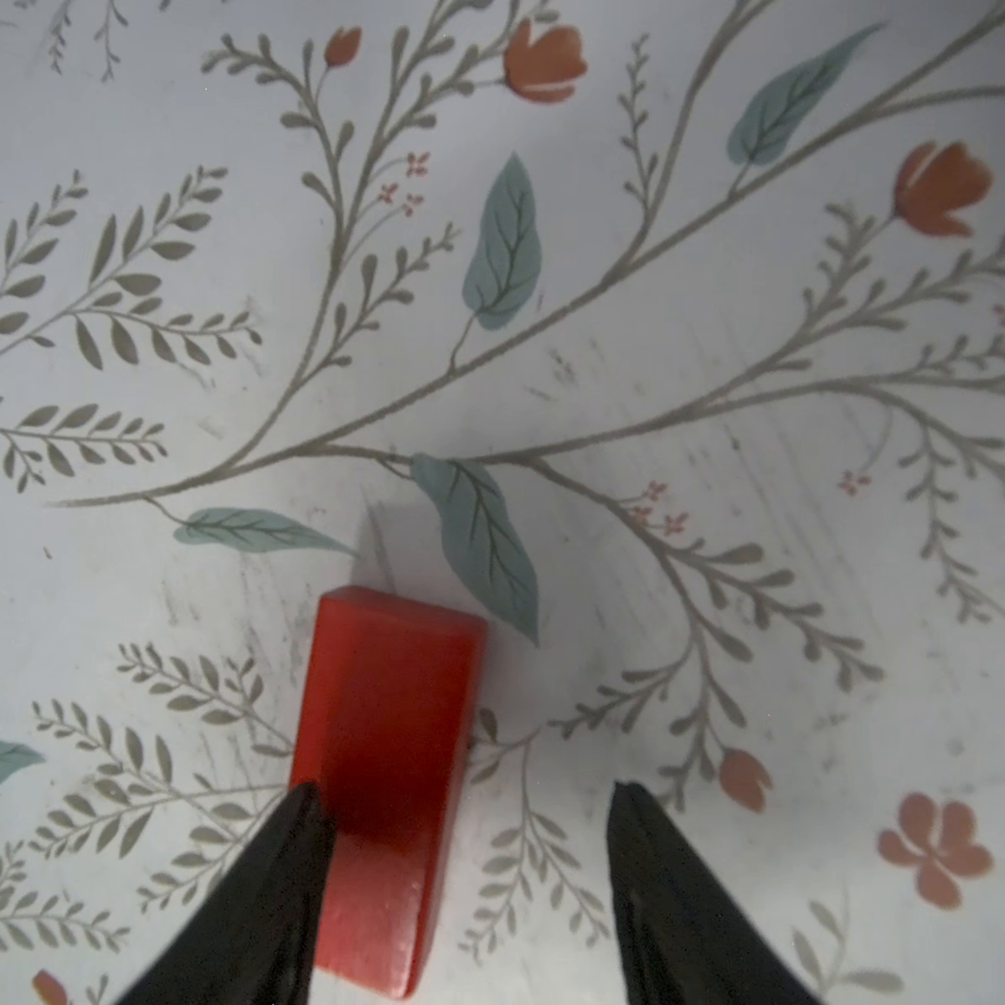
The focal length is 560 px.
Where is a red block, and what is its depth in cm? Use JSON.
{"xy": [394, 667], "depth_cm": 9.7}
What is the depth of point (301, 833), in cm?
8.3
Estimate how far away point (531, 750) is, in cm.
10.9
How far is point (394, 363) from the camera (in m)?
0.12
